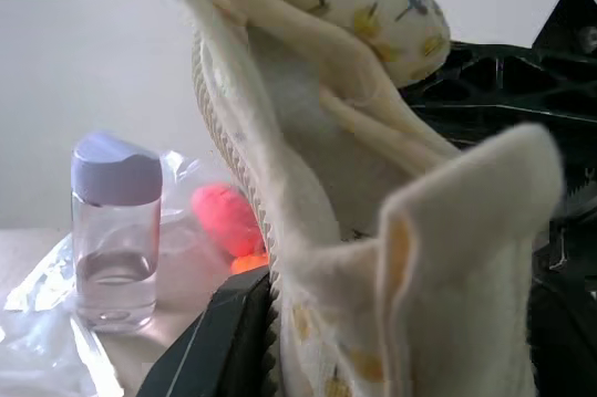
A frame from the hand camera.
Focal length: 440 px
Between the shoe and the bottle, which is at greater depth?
bottle

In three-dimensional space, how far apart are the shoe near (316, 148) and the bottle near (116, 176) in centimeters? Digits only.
23.8

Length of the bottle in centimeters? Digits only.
13.0

